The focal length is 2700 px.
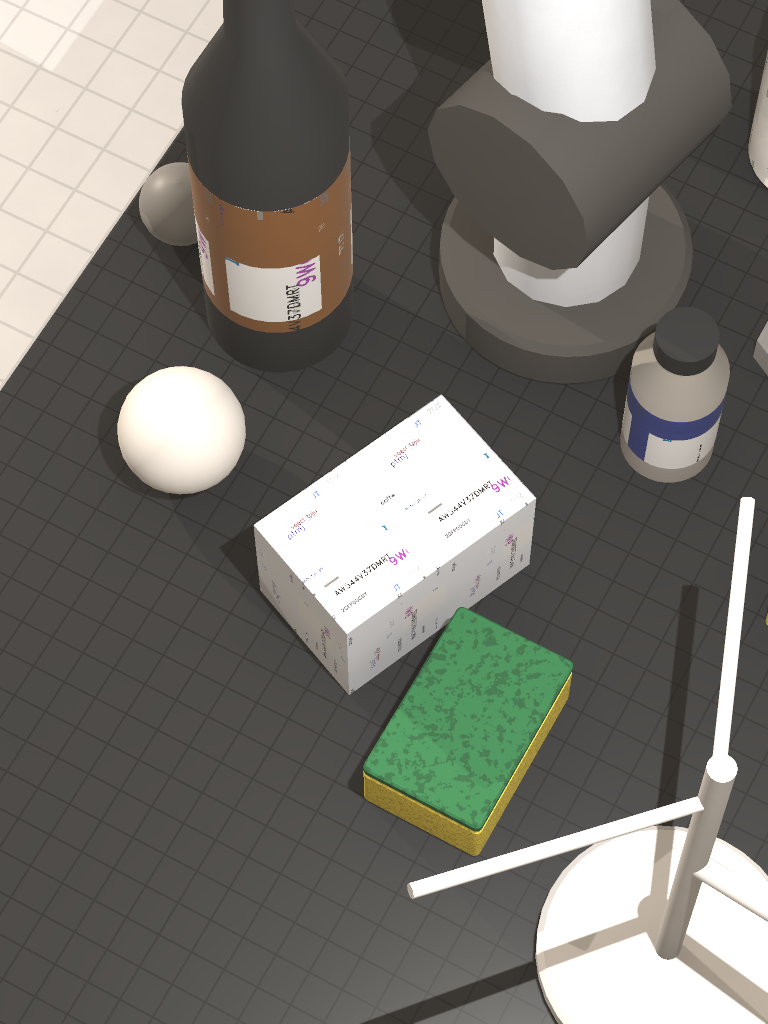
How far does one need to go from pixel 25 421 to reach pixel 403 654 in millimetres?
230

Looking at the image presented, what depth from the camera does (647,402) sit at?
1.28m

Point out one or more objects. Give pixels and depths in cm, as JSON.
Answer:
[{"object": "bottle", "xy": [675, 397], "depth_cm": 127.5}]

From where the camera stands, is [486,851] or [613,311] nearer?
[486,851]

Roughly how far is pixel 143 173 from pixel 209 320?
943 millimetres

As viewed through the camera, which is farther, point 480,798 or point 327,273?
point 327,273

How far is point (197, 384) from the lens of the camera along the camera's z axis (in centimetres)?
130.2

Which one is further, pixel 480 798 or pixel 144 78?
pixel 144 78

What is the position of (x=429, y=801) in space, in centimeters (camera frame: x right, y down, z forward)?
(2.1, 13.2, 122.8)

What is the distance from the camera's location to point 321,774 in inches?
50.25

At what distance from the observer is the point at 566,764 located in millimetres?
1278

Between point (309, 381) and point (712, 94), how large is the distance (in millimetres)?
258

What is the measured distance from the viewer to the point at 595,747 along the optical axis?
128.2 centimetres

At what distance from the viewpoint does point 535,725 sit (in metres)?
1.24

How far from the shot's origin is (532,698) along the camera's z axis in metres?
1.25

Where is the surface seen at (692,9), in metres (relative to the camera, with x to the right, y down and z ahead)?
(0.169, -0.275, 1.475)

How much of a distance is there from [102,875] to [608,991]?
24.0cm

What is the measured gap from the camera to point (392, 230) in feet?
4.63
